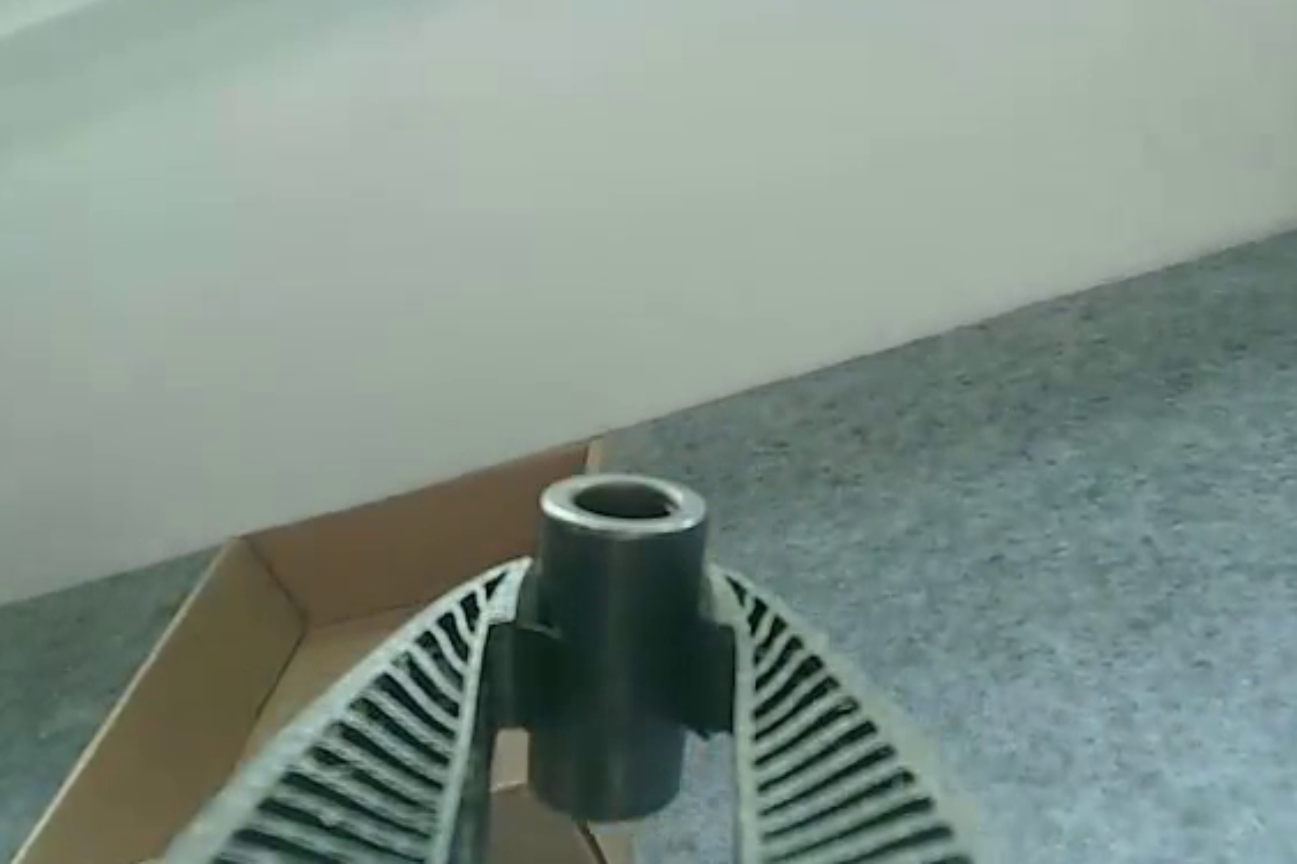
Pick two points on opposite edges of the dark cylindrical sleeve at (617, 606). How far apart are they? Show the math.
Physical size ~ 3.8 cm
Edges: (606, 817), (624, 477)
Size in the image = sqrt((624 - 606)**2 + (817 - 477)**2) = 340 px
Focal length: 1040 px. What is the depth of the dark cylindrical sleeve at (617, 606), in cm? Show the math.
Distance from the camera = focal length * physical size / size in the image = 1040 * 3.8 / 340 = 11.6 cm
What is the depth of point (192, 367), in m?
0.475
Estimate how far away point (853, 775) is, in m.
0.089
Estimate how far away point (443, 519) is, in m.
0.386
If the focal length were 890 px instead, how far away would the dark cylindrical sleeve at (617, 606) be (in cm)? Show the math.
Distance from the camera = focal length * physical size / size in the image = 890 * 3.8 / 340 = 9.9 cm
